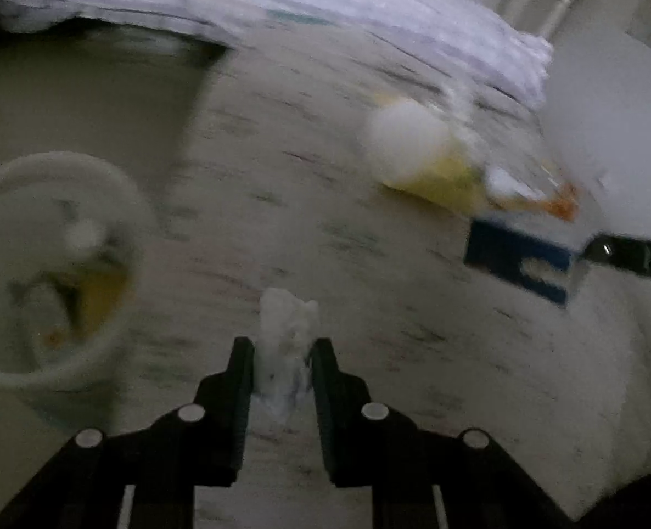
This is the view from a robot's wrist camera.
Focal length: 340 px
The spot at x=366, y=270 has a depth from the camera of 22.0 centimeters.
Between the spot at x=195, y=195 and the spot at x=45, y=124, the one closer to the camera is the spot at x=195, y=195.
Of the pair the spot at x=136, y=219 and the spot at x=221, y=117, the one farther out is the spot at x=221, y=117.
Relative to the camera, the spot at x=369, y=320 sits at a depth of 20.2 centimeters.
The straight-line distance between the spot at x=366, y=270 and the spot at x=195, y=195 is 12.4 centimeters.
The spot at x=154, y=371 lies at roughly 14.9 centimeters from the camera.
